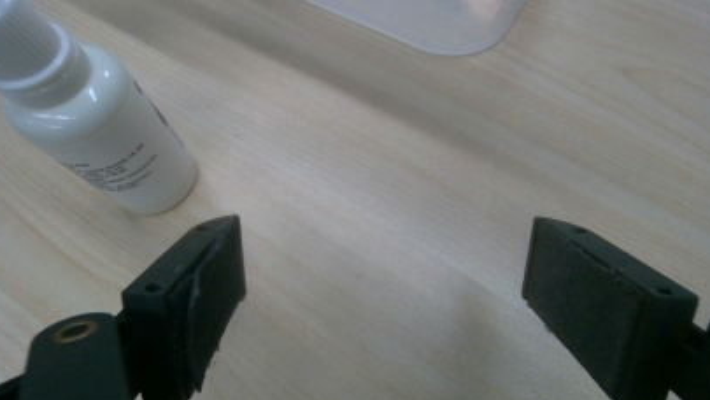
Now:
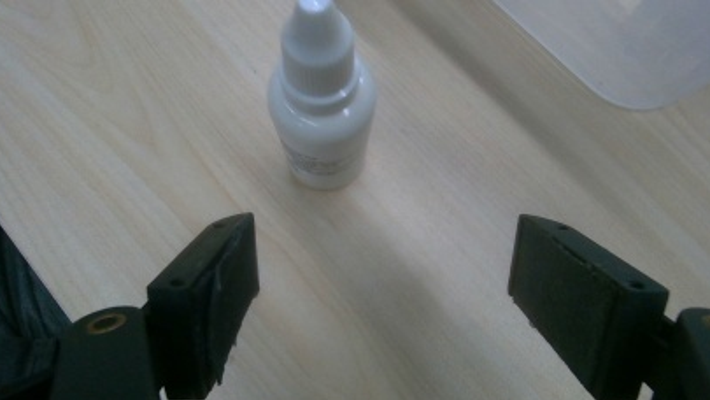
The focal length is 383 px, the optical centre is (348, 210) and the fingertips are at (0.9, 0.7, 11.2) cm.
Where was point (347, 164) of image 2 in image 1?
[143, 166]
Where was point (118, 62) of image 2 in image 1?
out of view
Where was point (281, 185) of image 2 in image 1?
[112, 221]
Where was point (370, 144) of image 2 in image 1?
[200, 155]
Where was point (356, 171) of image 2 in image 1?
[187, 184]
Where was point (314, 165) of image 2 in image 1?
[101, 177]
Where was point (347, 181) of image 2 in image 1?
[180, 197]
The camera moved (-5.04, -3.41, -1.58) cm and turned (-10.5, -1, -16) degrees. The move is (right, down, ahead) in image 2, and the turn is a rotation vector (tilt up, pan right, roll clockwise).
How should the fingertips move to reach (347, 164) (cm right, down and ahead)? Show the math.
Same point in image 1: (143, 166)
Lens distortion: small
Without the rotation = (143, 166) rotated by (10.5, 1, 16) degrees = (172, 37)
Shift in x = 172 - 347 = -175 px
Pixels from centre = 172 - 348 = -176 px
Depth = (focal length * move right - pixels from centre * move ahead) / shift = (383 * (-5.04) - (-176) * (-1.58)) / (-175) = (-1930.32 - 278.08) / (-175) = -2208.4 / (-175) = 12.6 cm
Right of the camera = (x - centre x) * depth / focal length = (347 - 348) * 12.6 / 383 = 0.0 cm
Down from the camera = (y - centre y) * depth / focal length = (164 - 210) * 12.6 / 383 = -1.5 cm
From the fingertips = (right, down, depth) - fingertips = (0.0, -1.5, 12.6) - (0.9, 0.7, 11.2) = (-0.9, -2.2, 1.4) cm
Would closing now pinch that exact spot? no
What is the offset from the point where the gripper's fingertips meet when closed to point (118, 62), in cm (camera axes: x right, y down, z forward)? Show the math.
Same point in image 1: out of view, so can't triangulate
Estimated depth ≈ 15.8 cm
Right of the camera = (x - centre x) * depth / focal length = (118 - 348) * 15.8 / 383 = -9.5 cm
Down from the camera = (y - centre y) * depth / focal length = (62 - 210) * 15.8 / 383 = -6.1 cm
From the fingertips = (right, down, depth) - fingertips = (-9.5, -6.1, 15.8) - (0.9, 0.7, 11.2) = (-10.4, -6.8, 4.6) cm
Would closing now pinch that exact spot? no
